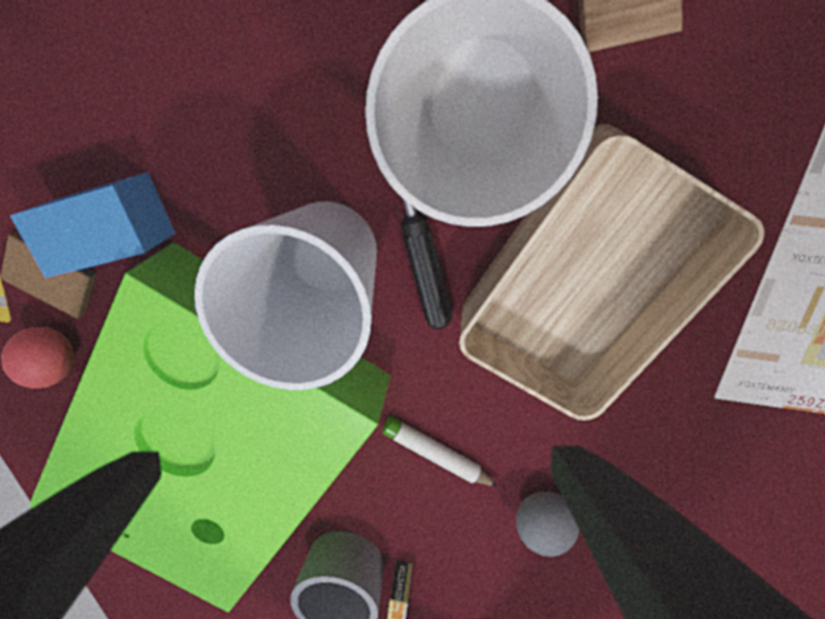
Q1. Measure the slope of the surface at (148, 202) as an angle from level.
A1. roughly 90 deg

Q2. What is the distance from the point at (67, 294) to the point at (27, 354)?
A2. roughly 0.043 m

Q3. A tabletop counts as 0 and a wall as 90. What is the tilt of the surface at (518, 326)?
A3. roughly 0 deg

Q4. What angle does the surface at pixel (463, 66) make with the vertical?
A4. roughly 90 deg

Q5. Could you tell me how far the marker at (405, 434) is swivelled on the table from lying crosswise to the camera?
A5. roughly 31 deg

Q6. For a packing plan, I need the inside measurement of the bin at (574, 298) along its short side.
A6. roughly 0.084 m

